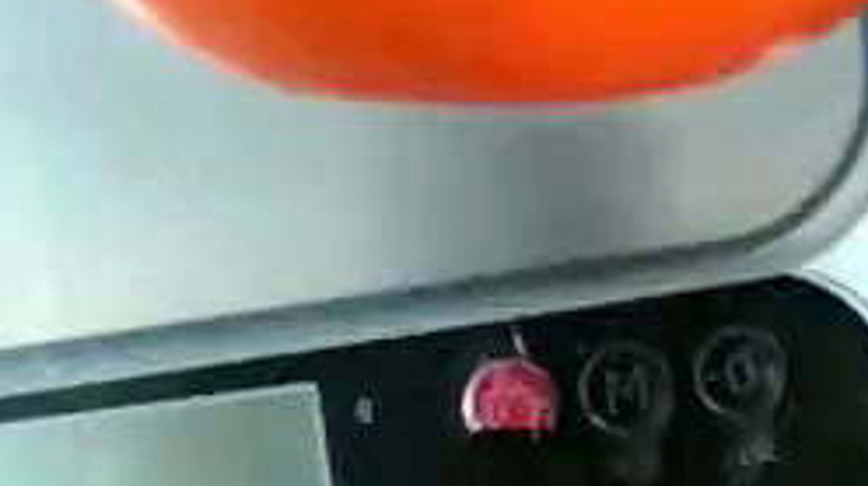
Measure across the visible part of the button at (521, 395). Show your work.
Physical size ≈ 1.2 cm
Edge pixels: (463, 395), (558, 395)
Size in pixels = 558 - 463 = 95 px
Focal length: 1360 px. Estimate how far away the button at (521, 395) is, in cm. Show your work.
Distance = focal length * physical size / size in pixels = 1360 * 1.2 / 95 = 17.2 cm
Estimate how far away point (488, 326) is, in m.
0.170
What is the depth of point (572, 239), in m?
0.154
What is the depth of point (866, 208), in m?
0.158
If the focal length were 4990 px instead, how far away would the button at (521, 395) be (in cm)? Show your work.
Distance = focal length * physical size / size in pixels = 4990 * 1.2 / 95 = 63.0 cm
